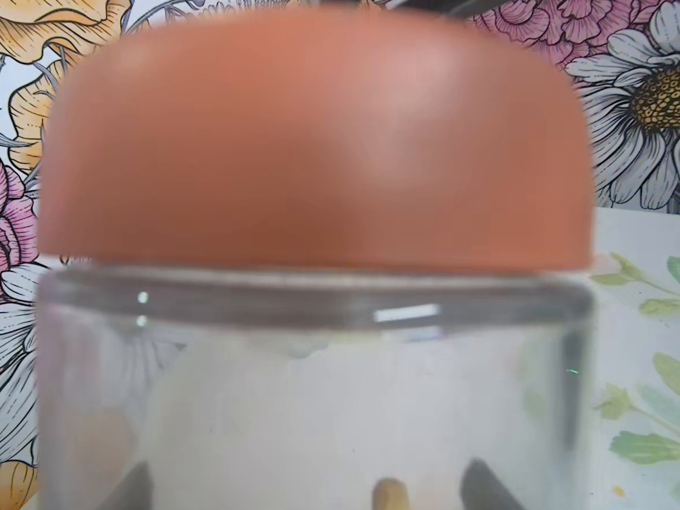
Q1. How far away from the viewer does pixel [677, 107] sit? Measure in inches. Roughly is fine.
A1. 21in.

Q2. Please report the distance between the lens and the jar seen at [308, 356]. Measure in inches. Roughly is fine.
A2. Somewhere near 5in.

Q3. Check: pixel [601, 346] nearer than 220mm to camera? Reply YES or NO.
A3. NO

